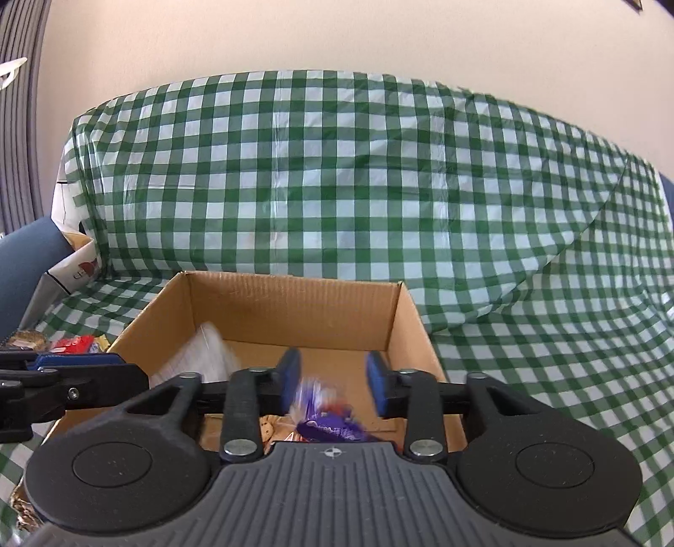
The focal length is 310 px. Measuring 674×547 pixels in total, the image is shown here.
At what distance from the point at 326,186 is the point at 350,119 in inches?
5.49

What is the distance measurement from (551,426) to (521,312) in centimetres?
58.5

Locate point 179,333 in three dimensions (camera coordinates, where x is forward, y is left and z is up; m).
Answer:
(0.357, 0.191, -0.063)

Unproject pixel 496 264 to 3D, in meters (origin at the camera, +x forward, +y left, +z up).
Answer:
(0.549, -0.314, 0.035)

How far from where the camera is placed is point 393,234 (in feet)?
1.889

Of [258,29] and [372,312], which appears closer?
[372,312]

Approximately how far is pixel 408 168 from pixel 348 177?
115 mm

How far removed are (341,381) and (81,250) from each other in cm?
51.7

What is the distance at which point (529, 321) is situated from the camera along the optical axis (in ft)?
1.723

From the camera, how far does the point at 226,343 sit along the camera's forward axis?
1.326 ft

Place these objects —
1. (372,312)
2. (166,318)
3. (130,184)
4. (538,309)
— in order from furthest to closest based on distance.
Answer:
(538,309)
(130,184)
(372,312)
(166,318)

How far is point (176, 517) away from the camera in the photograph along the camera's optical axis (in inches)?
1.37

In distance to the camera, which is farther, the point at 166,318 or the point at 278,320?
the point at 278,320

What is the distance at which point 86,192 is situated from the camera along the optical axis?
49.9cm

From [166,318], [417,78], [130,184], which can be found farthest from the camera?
[417,78]

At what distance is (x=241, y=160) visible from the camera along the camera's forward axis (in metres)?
0.549

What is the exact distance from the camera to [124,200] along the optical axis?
502 millimetres

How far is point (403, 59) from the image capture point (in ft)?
1.990

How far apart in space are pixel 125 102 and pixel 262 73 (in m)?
0.326

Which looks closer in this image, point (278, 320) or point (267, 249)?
point (278, 320)

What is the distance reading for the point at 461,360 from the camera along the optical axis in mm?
437

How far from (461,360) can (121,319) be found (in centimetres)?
55.9

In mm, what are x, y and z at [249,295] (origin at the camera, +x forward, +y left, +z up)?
(375, 102, -16)
